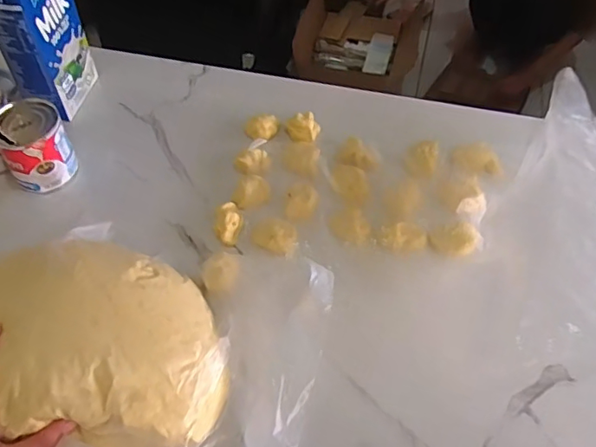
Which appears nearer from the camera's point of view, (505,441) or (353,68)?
(505,441)

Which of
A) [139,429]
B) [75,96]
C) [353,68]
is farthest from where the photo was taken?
[353,68]

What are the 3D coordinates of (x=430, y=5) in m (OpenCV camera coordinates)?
(0.469, -0.794, 2.049)

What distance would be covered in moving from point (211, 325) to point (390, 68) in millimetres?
1449

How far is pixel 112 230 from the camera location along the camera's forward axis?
54.3 cm

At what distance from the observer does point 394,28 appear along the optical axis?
1834 mm

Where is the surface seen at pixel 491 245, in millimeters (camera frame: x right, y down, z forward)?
(180, 21, 547)

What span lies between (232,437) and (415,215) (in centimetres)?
27.8

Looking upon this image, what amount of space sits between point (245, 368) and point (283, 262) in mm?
103

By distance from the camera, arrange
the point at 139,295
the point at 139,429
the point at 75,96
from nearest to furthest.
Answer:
the point at 139,429
the point at 139,295
the point at 75,96

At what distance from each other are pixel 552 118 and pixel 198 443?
18.58 inches

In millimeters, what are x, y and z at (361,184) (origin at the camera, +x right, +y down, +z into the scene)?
(64, -42, 590)

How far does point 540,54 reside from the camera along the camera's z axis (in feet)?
5.893

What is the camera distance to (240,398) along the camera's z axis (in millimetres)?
455

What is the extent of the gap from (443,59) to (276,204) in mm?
1585

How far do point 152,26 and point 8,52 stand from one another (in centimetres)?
96.0

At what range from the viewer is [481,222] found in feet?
1.882

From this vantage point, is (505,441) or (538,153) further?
(538,153)

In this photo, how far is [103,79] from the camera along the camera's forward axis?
684 mm

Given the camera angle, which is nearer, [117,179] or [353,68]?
[117,179]

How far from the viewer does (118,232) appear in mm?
542

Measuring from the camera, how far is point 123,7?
140.5 cm

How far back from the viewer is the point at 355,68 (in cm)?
179.3
